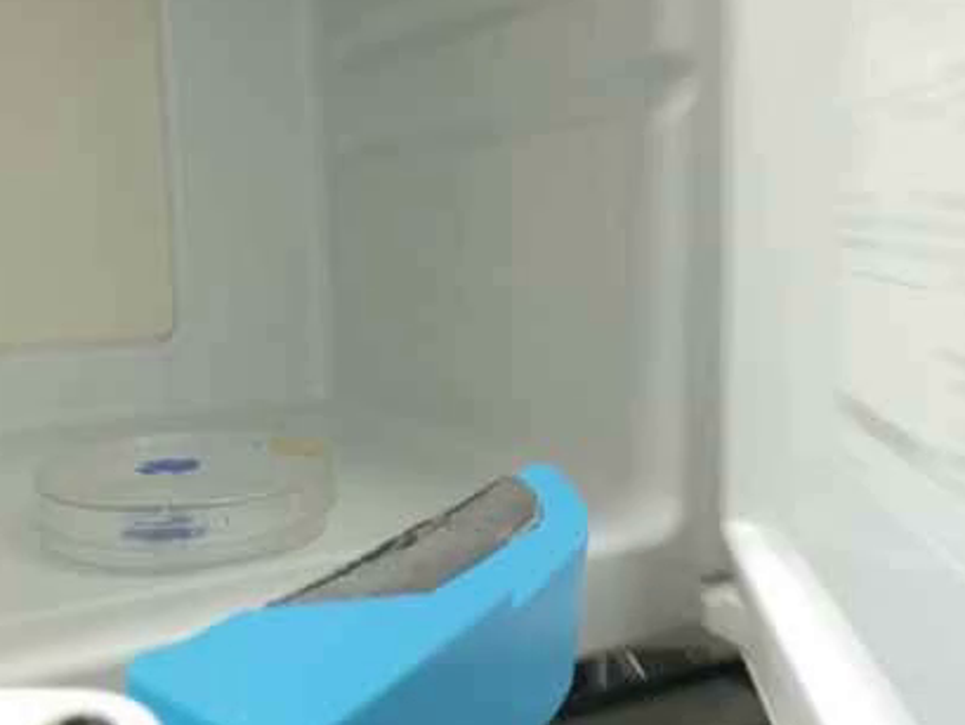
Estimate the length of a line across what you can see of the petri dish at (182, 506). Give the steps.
Physical span ~ 10.0 cm
Edges: (41, 500), (333, 500)
Span in pixels = 333 - 41 = 292 px
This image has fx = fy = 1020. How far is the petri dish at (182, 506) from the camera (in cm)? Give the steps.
Distance from the camera = focal length * physical span / span in pixels = 1020 * 10.0 / 292 = 34.9 cm
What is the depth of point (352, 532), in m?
0.336
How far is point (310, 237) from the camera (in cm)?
54.5
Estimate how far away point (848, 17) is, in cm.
19.3
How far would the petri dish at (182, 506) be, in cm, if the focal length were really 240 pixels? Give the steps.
Distance from the camera = focal length * physical span / span in pixels = 240 * 10.0 / 292 = 8.2 cm
